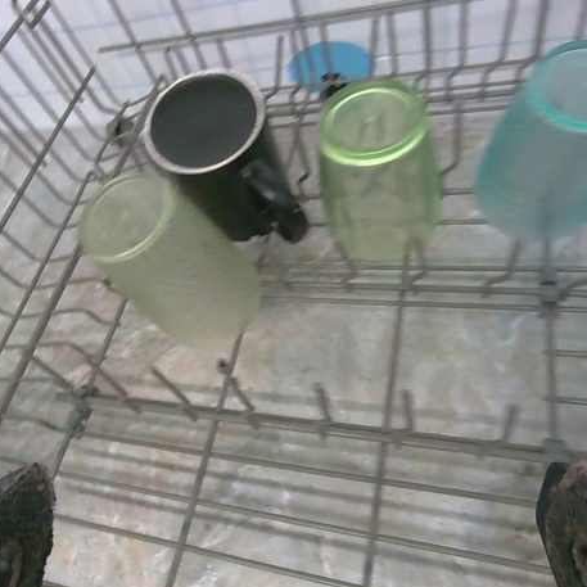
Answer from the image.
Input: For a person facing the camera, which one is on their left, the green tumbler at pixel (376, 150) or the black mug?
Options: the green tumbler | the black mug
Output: the green tumbler
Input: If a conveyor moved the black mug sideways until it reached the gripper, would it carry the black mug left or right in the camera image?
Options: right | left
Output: right
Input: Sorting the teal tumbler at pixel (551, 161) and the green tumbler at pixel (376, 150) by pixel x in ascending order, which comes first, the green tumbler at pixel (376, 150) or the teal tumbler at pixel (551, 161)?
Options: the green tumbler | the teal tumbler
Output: the green tumbler
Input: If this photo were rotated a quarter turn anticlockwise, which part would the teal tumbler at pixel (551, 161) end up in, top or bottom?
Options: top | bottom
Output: top
